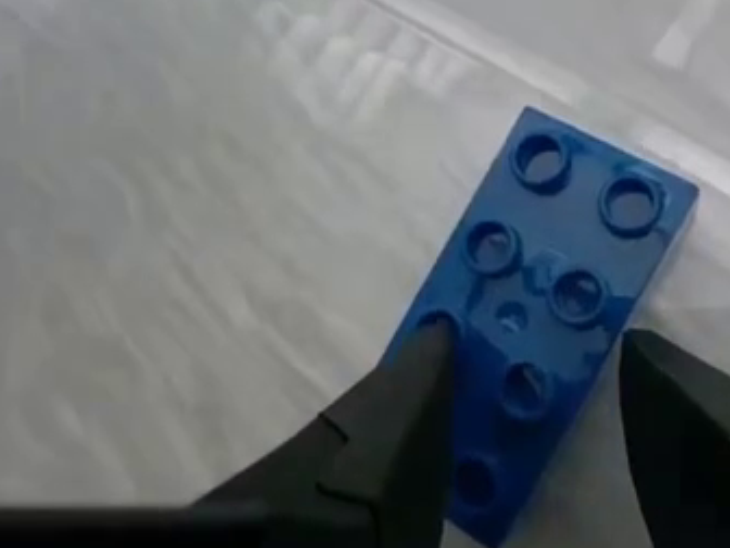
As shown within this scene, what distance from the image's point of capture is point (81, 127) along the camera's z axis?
0.599 ft

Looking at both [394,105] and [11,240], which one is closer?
[394,105]

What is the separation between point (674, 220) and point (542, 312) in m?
0.025

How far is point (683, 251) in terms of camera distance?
12.0 centimetres

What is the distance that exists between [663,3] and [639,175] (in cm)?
4.7

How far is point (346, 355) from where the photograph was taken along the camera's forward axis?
145 mm

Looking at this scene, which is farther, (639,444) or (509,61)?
(509,61)

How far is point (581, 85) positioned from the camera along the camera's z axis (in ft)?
0.435

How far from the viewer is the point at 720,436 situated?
6.8cm

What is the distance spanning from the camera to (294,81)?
0.524 feet

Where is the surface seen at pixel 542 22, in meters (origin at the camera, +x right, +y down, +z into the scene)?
(0.036, -0.051, 0.138)

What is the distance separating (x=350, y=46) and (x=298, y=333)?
0.063 meters

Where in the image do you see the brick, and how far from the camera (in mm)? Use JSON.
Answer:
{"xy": [548, 301], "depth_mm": 108}

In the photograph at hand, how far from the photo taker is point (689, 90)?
124 millimetres

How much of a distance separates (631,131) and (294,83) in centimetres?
7.4

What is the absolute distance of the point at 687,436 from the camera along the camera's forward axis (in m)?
0.076

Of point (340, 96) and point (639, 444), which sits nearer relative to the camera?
point (639, 444)

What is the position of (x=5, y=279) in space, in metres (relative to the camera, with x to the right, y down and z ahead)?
(-0.085, 0.001, 0.185)
